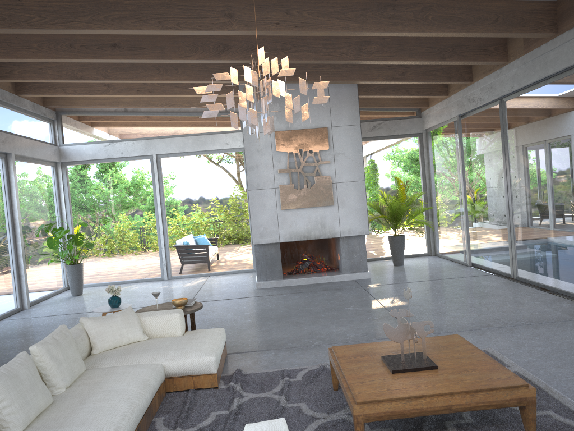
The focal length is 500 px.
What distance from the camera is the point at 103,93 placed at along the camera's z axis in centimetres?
886

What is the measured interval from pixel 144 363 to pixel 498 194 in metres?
6.10

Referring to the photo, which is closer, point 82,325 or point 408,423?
point 408,423

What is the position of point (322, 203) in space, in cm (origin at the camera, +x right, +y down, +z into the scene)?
(61, -20, 858)

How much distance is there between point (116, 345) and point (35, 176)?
6351 mm

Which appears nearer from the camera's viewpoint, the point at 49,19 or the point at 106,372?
the point at 106,372

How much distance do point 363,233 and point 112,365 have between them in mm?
5433

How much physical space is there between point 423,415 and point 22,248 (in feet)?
25.7

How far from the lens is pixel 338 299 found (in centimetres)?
716

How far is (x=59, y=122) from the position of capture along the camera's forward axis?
10.4 m

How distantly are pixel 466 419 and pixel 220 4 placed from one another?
4.73 metres

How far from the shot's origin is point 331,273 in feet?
29.4

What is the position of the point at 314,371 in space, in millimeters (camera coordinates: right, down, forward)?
(238, 1336, 4270)

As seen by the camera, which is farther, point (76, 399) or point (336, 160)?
point (336, 160)

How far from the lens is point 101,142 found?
34.4 feet

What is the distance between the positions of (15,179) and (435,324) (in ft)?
23.7

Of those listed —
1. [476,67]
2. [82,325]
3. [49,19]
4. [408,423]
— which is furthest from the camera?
[476,67]

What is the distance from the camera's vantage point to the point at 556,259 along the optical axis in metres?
6.43

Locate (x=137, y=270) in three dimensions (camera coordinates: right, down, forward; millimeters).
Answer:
(-3202, 1172, 10656)

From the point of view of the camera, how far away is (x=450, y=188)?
380 inches

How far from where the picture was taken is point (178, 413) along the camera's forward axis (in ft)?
12.0

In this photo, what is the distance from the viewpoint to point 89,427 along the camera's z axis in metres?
2.85

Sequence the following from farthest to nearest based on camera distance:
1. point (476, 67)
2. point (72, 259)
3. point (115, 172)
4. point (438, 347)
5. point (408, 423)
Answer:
point (115, 172), point (72, 259), point (476, 67), point (438, 347), point (408, 423)
